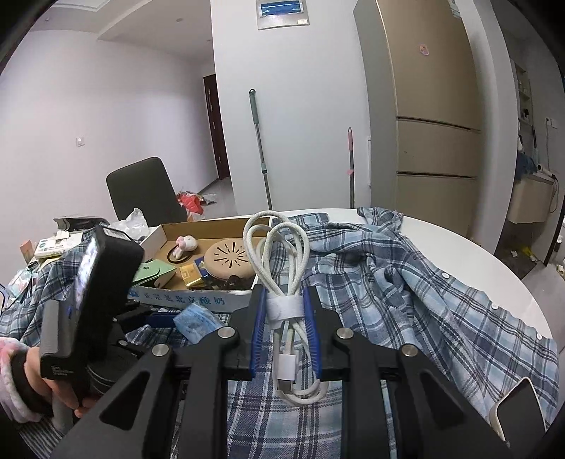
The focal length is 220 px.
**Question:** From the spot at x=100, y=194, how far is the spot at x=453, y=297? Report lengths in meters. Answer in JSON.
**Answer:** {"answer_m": 2.274}

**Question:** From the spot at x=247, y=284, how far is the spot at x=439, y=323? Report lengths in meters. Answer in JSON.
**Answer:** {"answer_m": 0.227}

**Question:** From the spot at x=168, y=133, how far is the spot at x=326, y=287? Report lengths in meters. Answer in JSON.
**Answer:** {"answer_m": 3.099}

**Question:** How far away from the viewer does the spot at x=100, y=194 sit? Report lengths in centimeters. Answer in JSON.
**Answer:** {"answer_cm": 142.8}

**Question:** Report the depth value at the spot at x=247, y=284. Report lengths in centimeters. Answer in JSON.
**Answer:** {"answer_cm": 27.1}

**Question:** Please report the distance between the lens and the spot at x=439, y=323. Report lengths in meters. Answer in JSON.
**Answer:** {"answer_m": 0.149}

